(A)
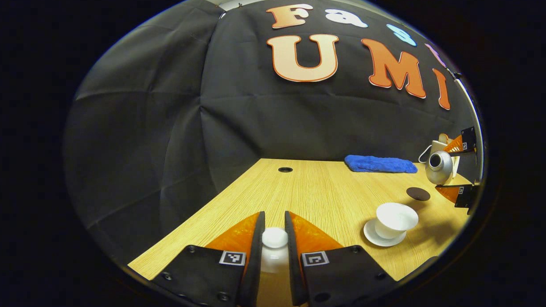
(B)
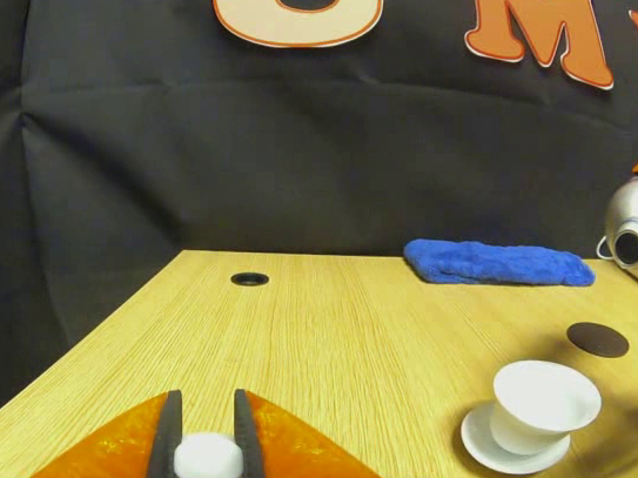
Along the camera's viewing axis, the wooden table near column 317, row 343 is 35.8 centimetres out.
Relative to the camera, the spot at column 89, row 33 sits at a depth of 45.6 centimetres.
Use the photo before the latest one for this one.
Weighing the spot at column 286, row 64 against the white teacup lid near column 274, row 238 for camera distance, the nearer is the white teacup lid near column 274, row 238.
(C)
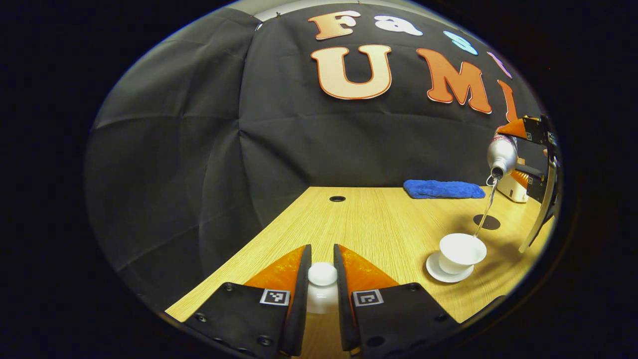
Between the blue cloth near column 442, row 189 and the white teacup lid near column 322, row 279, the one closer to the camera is the white teacup lid.
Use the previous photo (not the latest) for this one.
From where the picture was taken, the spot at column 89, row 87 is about 48.7 centimetres away.
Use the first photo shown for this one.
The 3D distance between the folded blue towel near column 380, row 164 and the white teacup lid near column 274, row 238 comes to 54.8 centimetres.
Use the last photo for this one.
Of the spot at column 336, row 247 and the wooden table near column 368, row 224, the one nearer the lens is the spot at column 336, row 247.
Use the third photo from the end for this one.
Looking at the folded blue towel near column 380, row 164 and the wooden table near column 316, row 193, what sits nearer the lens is the wooden table.
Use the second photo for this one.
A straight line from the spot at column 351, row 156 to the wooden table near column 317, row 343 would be 37.3 centimetres long.
